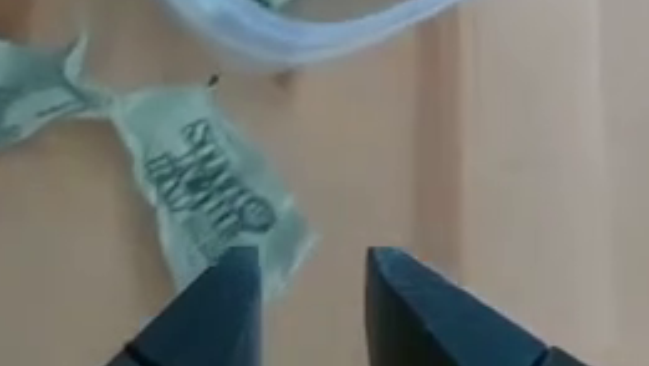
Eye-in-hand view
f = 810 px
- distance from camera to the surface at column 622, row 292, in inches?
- I'd say 8.5in.
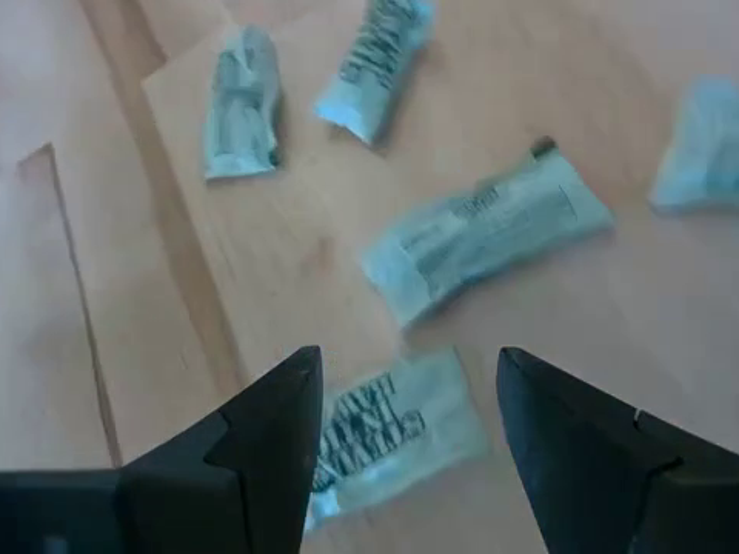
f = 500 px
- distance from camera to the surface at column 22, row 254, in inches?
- I'd say 7.0in.
